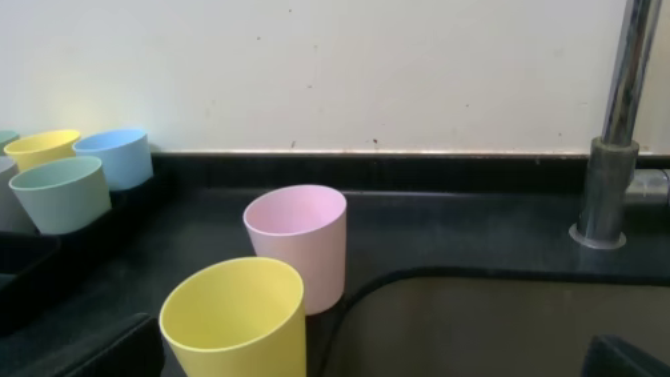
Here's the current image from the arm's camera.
direction to move the tap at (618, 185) to reach the pink cup at (304, 215), left or right: left
For the yellow cup at (233, 324) to line up with the gripper, a person would need to move it in this view to the right.
The answer for where the yellow cup at (233, 324) is vertically in the image relative to the tap is down.
the on-screen vertical direction for getting the yellow cup at (233, 324) to the pink cup at (304, 215) is up
